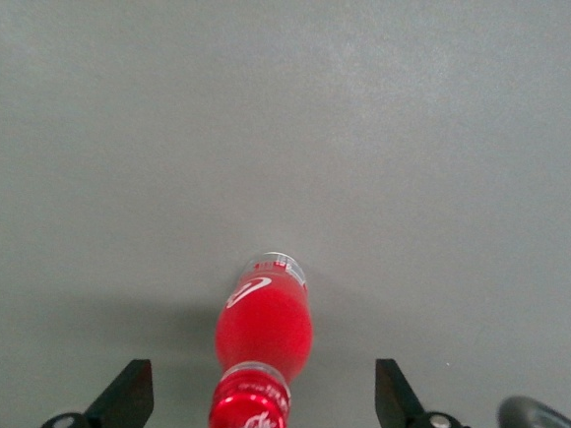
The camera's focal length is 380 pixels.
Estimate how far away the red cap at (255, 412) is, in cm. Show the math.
Real size: about 2.4 cm
Edges: (213, 404), (287, 419)
Size in pixels = sqrt((287 - 213)^2 + (419 - 404)^2) = 76 px
Distance = focal length * real size / size in pixels = 380 * 2.4 / 76 = 12.0 cm
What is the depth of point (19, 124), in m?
0.289
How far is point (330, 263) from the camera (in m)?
0.306
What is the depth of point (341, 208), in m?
0.300
